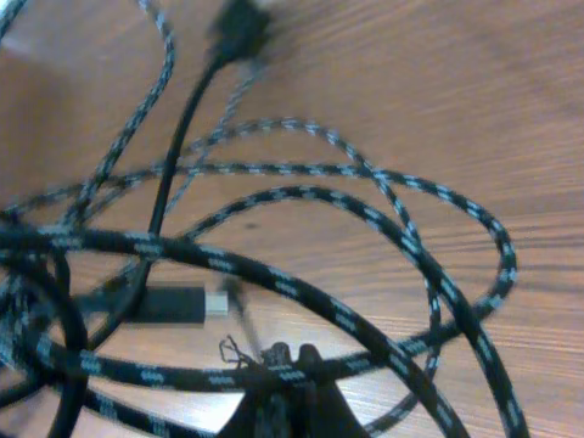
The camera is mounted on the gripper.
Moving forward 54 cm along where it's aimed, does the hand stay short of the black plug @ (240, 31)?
No.
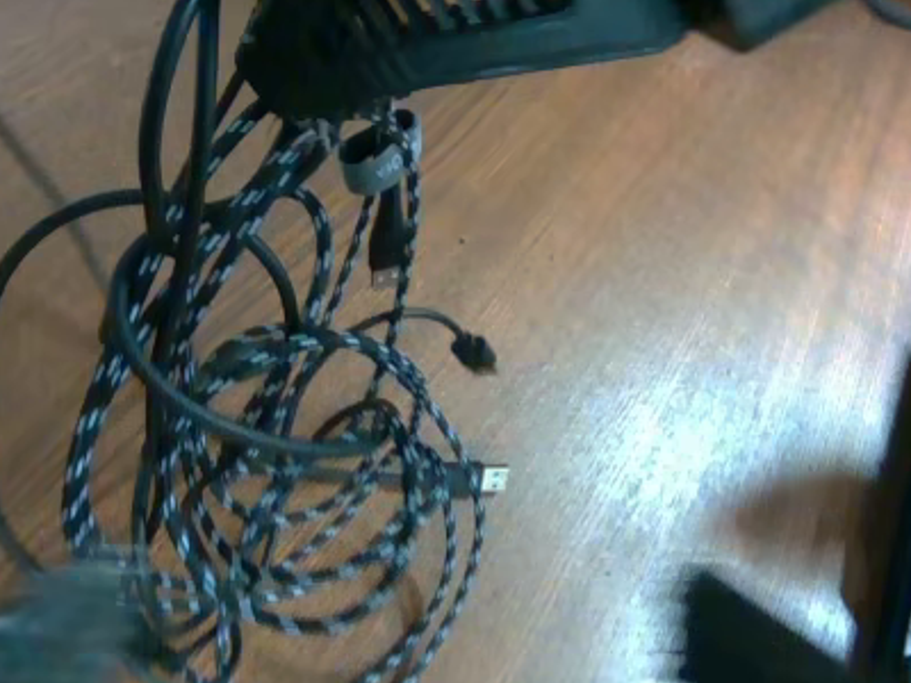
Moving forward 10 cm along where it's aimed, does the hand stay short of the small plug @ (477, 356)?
Yes.
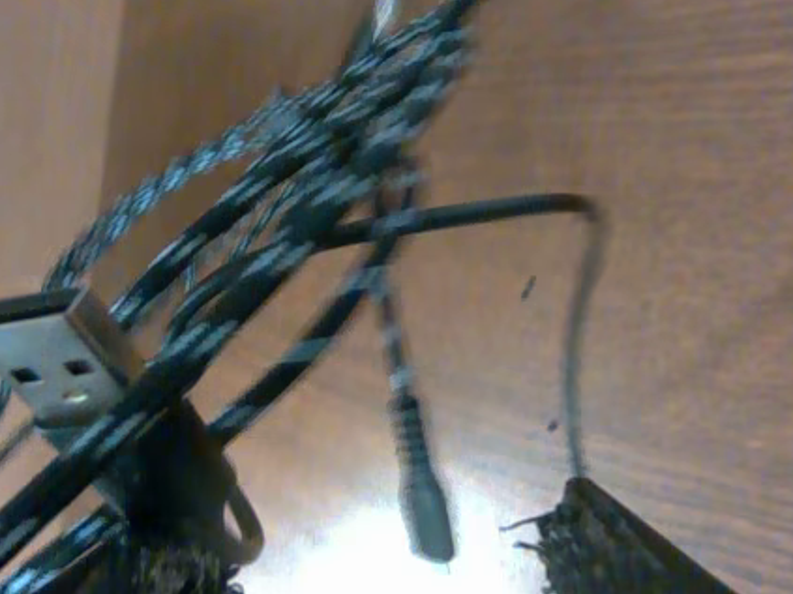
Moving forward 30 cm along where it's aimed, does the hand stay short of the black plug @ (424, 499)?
No.
